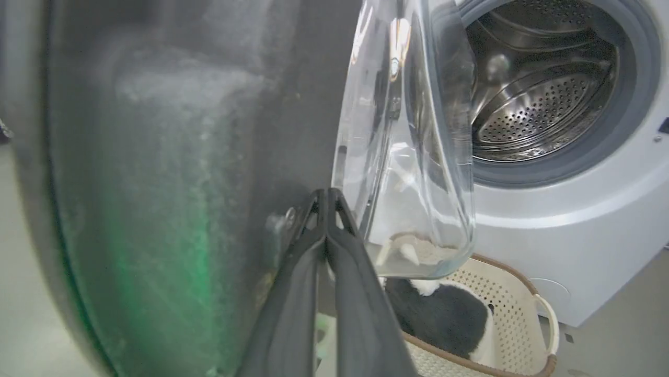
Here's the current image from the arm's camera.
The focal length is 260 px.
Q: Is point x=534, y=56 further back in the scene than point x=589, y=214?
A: yes
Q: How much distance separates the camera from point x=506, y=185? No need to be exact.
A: 19in
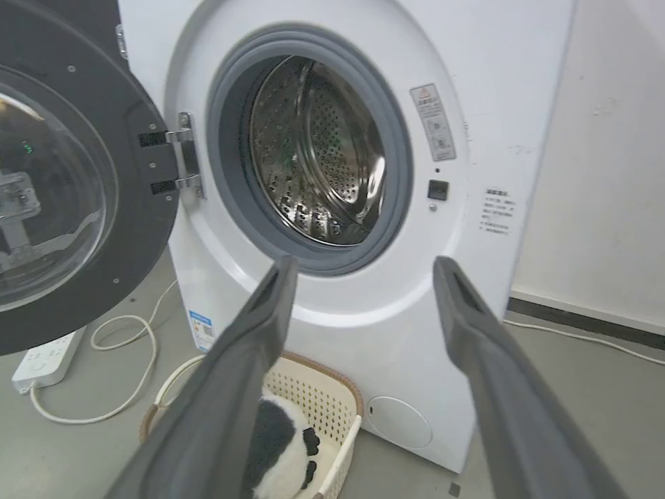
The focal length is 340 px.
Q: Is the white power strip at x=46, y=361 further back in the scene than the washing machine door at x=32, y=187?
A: yes
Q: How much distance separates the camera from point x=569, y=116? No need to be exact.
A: 27in
